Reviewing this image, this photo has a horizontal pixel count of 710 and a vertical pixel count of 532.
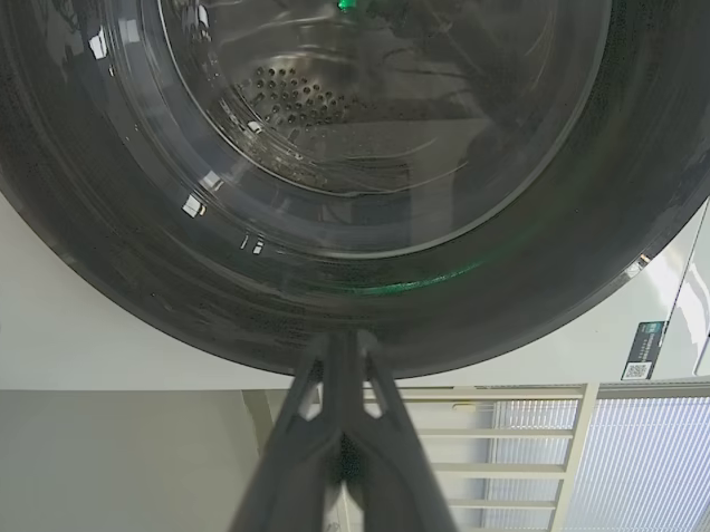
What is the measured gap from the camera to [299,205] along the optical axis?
1.276ft

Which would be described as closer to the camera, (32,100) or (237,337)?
(32,100)

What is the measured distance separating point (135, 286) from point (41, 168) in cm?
9.8

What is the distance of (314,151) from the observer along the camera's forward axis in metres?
0.383

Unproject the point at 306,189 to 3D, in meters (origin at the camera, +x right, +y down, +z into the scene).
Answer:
(-0.035, -0.056, 0.388)

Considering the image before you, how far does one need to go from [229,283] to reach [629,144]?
10.71 inches

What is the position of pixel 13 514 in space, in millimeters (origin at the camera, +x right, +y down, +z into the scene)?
(-410, 300, 636)

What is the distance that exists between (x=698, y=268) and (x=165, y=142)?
1.275ft

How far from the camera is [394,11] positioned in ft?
1.099

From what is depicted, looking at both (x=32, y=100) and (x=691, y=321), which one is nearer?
(x=32, y=100)

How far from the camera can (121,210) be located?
13.73 inches

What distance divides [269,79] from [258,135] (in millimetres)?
39

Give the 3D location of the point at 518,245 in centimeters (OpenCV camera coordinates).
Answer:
(10.8, -1.4, 36.2)

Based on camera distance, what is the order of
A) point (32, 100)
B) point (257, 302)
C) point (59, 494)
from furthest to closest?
point (59, 494), point (257, 302), point (32, 100)

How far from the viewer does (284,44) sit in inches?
13.98

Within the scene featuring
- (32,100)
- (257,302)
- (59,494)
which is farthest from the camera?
(59,494)

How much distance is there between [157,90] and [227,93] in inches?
1.79

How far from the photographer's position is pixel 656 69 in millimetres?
297

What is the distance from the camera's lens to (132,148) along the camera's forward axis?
34.1 cm

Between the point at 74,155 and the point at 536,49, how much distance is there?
0.289 meters

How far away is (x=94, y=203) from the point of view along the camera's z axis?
1.125 feet

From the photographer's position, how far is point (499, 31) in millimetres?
324

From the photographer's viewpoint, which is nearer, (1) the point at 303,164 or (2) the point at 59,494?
(1) the point at 303,164
